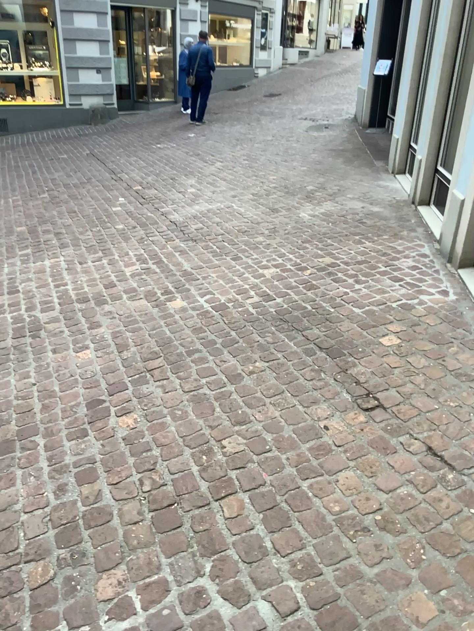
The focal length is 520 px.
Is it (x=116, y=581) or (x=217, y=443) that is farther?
(x=217, y=443)

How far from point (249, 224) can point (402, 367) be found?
8.34 feet

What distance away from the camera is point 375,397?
2.35 metres

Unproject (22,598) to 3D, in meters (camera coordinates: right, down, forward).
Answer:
(-0.66, 0.90, 1.62)

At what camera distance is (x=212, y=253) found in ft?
13.7

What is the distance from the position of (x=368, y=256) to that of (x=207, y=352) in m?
1.68

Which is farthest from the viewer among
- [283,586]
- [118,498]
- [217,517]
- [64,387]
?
[64,387]

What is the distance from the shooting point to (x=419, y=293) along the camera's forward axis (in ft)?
10.8

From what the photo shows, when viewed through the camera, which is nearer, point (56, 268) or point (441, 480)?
point (441, 480)

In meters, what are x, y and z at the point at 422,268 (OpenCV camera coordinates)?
(1.30, -0.28, 3.66)

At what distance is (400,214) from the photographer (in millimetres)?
4730

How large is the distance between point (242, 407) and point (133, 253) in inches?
92.1

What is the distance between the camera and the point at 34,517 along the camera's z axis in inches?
74.6

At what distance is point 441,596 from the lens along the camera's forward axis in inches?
58.8

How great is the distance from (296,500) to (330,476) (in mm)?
176

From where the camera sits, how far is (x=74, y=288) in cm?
383

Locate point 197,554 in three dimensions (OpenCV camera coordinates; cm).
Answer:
(-12, 79, 169)

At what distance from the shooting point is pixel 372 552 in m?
1.64

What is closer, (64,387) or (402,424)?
(402,424)

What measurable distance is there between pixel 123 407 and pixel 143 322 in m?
0.85

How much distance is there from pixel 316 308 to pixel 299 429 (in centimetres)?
113

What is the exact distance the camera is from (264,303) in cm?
330

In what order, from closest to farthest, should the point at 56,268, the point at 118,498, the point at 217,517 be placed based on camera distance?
the point at 217,517, the point at 118,498, the point at 56,268
